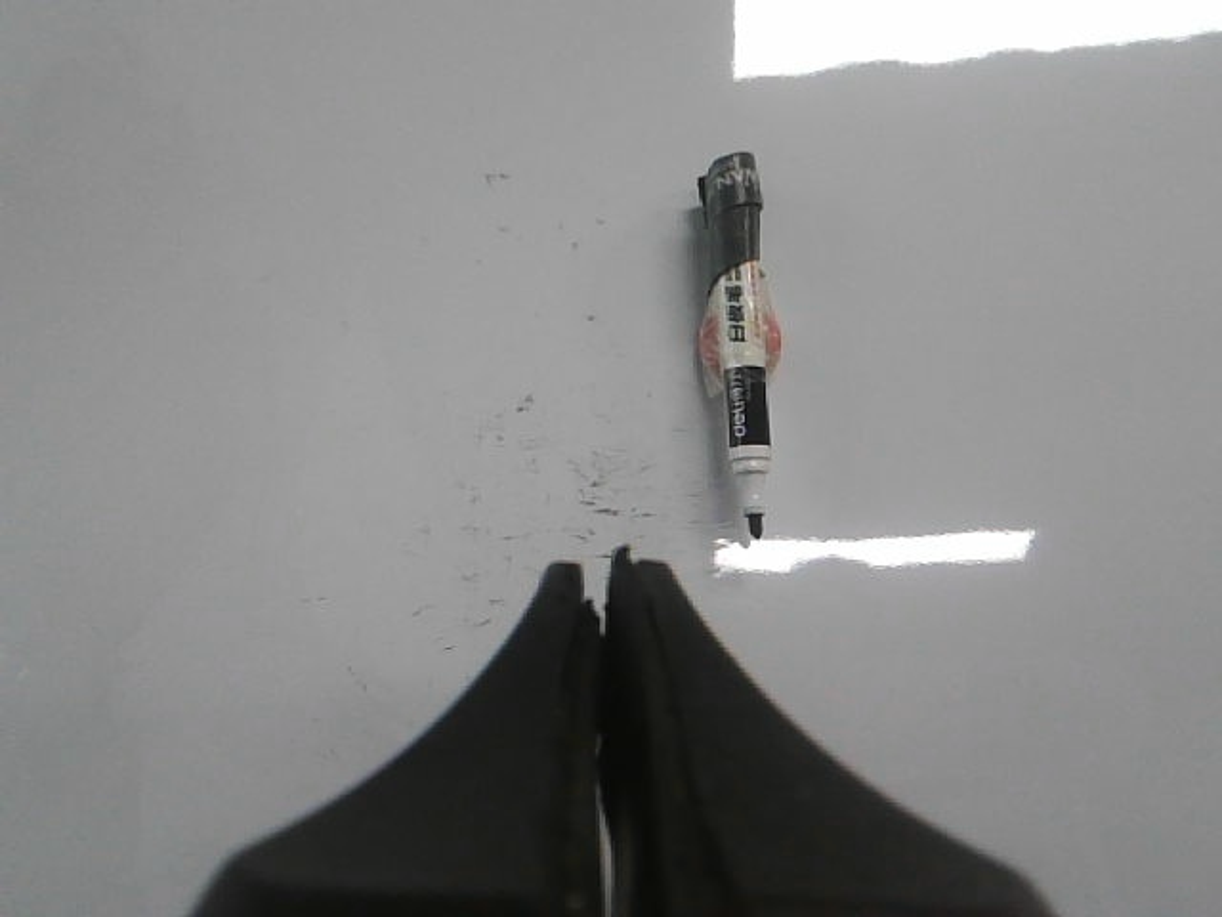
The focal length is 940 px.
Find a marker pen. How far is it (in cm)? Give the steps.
Pixel: (741, 362)
Endpoints: (739, 151), (739, 503)
Apparent size = 503 - 151 = 352 px
True size ≈ 12.5 cm
Depth = focal length · true size / apparent size = 940 · 12.5 / 352 = 33.4 cm
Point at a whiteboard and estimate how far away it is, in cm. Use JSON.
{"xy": [251, 287], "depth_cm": 36.3}
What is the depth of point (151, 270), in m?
0.366
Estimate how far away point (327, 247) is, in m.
0.365
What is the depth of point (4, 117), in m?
0.384
